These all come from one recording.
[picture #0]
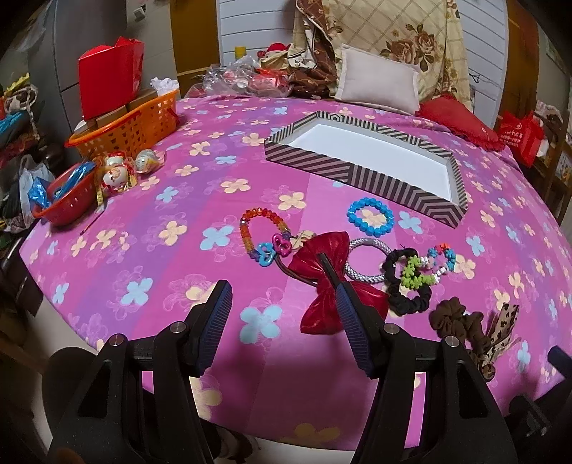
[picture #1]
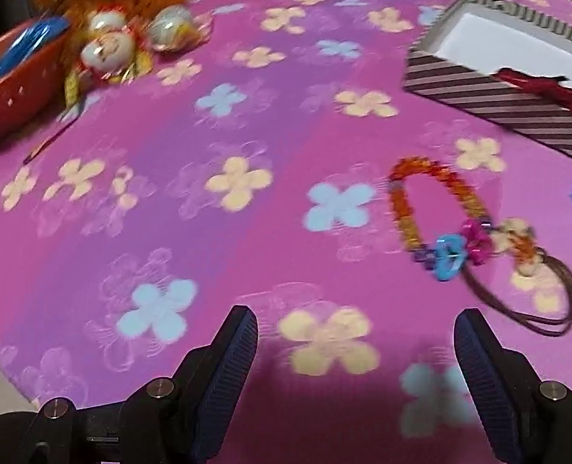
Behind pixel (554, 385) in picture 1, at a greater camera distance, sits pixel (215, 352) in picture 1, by 30 millimeters.
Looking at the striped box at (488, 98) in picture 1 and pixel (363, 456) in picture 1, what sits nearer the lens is pixel (363, 456) in picture 1.
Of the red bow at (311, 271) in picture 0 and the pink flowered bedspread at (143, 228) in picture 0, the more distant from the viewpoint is the pink flowered bedspread.
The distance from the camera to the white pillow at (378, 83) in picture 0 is 766 millimeters.
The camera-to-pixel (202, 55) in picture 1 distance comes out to 327 millimeters.
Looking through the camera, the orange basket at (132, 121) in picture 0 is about 350 millimeters away.
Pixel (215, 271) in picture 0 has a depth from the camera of 212 millimeters.
